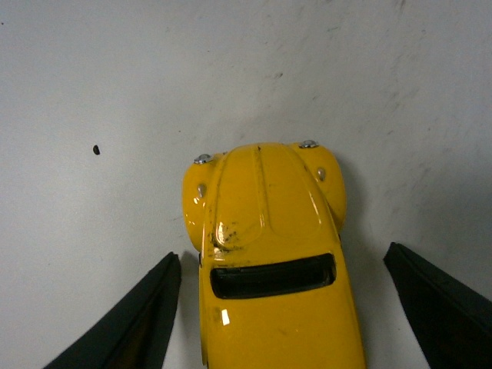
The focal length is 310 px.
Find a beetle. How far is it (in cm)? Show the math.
Pixel: (269, 223)
Opposite edges: (199, 269), (342, 252)
Size in pixels = √((342 - 199)² + (269 - 252)²) = 144 px
Real size ≈ 3.9 cm
Distance = focal length · real size / size in pixels = 310 · 3.9 / 144 = 8.4 cm
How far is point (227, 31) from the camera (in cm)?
11.4
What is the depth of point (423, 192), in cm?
10.5
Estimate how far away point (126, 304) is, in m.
0.077
